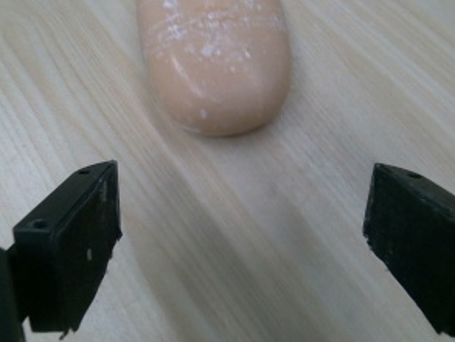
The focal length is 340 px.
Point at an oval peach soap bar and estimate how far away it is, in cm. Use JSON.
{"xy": [213, 28], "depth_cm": 12.2}
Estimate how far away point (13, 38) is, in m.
0.153
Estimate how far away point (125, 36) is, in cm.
15.3
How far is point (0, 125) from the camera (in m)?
0.143
